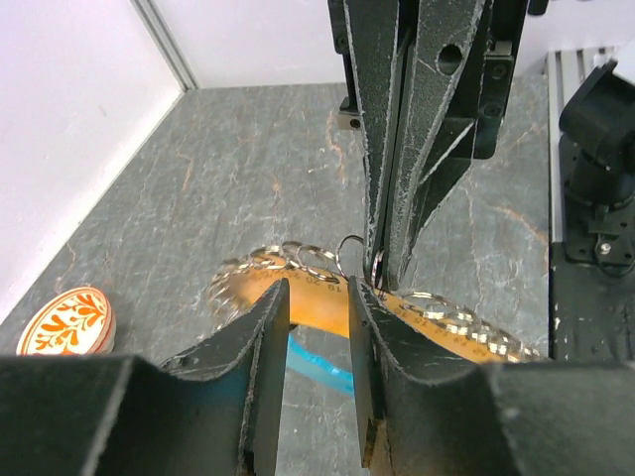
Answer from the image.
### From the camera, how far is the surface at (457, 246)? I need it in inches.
17.9

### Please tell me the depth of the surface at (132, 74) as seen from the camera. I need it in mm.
758

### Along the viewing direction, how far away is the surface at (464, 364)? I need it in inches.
2.9

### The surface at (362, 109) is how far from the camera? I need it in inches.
5.5

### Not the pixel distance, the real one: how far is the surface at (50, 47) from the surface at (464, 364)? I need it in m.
0.785

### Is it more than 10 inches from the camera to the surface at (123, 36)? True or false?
true

